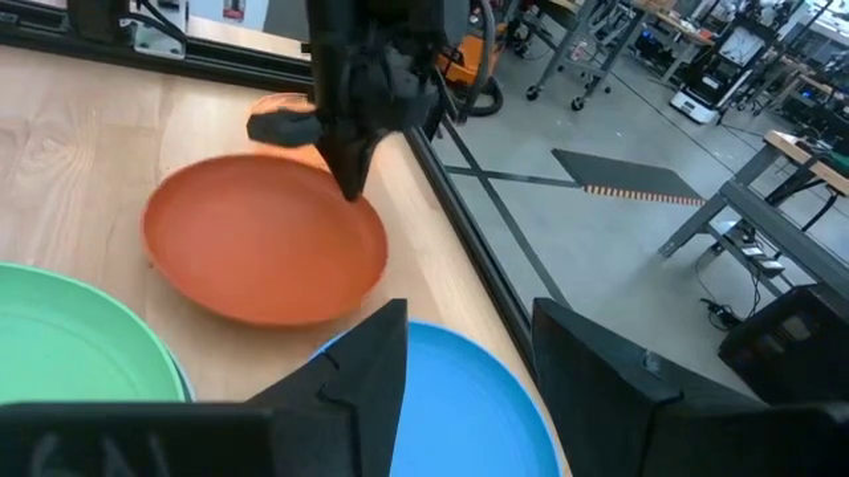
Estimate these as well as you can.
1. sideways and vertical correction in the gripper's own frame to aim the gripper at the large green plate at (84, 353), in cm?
Left by 21.4 cm; down by 9.6 cm.
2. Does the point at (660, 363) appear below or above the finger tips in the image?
Below.
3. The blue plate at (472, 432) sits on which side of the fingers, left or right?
Right.
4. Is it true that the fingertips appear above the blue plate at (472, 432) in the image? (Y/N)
Y.
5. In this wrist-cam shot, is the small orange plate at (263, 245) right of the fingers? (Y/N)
N.
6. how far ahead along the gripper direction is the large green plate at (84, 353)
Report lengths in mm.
About 117 mm.
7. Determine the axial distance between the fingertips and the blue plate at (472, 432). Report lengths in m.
About 0.152 m.
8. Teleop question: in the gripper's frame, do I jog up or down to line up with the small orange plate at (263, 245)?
Down.
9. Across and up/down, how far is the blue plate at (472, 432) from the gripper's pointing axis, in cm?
Right by 2.3 cm; down by 18.9 cm.
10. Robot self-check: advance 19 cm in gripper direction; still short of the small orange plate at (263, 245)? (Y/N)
Y.
